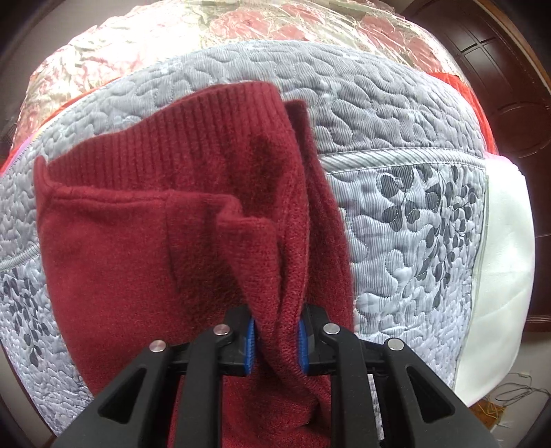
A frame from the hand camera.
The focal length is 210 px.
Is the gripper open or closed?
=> The gripper is open, with a gap between its two fingers.
Work out how far the dark red knit garment at (x=144, y=227) is from the camera's viewpoint. (in centimeters) Number only.
=> 11.8
Measure the dark red knit garment at (x=144, y=227) to the grey quilted bed cover at (x=413, y=220), straight line. (in centimeters) Number only.
=> 21.0
How far off is the grey quilted bed cover at (x=413, y=220) from whoever took this picture? (in centimeters) Number only.
=> 15.8
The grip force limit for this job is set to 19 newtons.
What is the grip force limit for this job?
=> The grip force limit is 19 newtons.
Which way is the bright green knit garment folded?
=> The garment is dark red, not green.
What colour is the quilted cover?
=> Light grey with darker grey patterns
